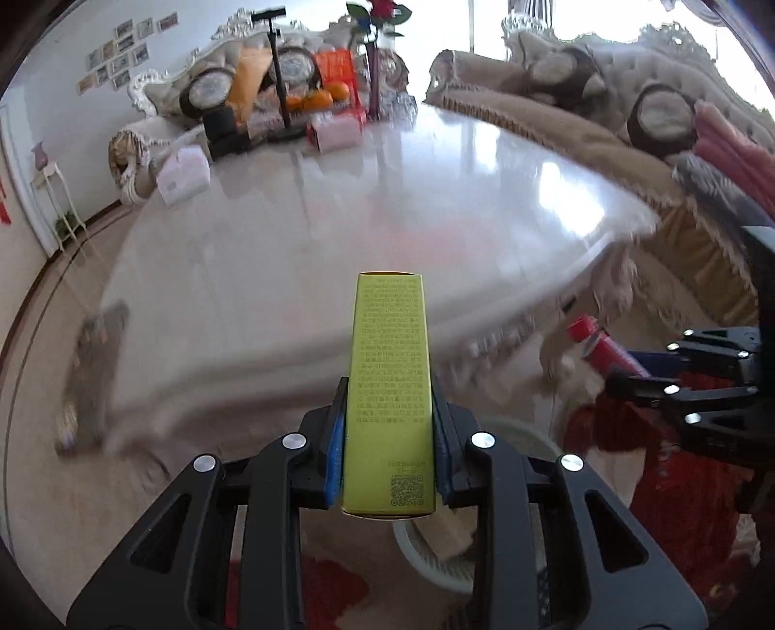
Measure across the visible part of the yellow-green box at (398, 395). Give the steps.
Physical span ≈ 2.6 cm
Edges: (347, 395), (430, 395)
Span in pixels = 430 - 347 = 83 px
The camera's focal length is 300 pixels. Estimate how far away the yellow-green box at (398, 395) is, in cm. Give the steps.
Distance = focal length × physical span / span in pixels = 300 × 2.6 / 83 = 9.4 cm
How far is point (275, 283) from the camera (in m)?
0.215
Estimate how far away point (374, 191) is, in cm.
30.9
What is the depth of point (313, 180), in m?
0.348
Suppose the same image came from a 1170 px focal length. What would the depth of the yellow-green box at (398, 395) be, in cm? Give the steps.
Distance = focal length × physical span / span in pixels = 1170 × 2.6 / 83 = 36.7 cm
